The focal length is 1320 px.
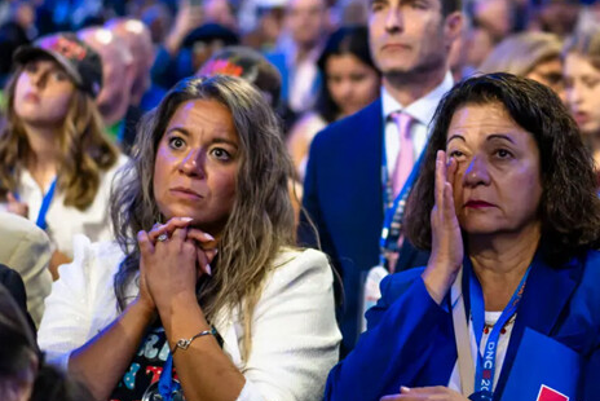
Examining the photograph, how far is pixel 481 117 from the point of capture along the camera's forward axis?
3.03 meters

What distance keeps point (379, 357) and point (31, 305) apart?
4.13 ft

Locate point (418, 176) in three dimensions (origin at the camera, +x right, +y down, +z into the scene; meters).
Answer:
(0.30, -0.06, 3.29)

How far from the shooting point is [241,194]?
3406 millimetres

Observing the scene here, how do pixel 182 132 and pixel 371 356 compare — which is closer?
pixel 371 356

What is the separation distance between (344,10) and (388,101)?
3.58 metres

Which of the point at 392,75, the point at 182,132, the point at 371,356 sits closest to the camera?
the point at 371,356

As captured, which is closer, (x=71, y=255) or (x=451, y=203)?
(x=451, y=203)

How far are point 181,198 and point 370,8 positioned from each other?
2178 mm

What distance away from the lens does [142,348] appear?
10.6 feet

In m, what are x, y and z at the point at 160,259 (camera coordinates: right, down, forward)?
(-0.34, 0.14, 3.21)

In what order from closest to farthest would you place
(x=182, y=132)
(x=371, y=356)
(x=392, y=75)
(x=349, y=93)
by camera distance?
(x=371, y=356) → (x=182, y=132) → (x=392, y=75) → (x=349, y=93)

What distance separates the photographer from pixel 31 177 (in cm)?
532

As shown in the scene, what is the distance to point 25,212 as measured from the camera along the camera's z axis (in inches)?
200

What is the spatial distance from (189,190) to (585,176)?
3.27ft

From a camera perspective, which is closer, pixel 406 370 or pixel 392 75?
pixel 406 370

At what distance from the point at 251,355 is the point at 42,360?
37.8 inches

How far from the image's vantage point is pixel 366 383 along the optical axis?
2.91 metres

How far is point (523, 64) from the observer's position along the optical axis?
5.65m

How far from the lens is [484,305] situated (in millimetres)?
2991

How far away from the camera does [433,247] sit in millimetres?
2962

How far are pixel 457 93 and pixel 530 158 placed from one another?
0.25 m

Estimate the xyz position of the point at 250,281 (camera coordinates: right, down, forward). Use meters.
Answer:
(-0.12, 0.20, 3.28)
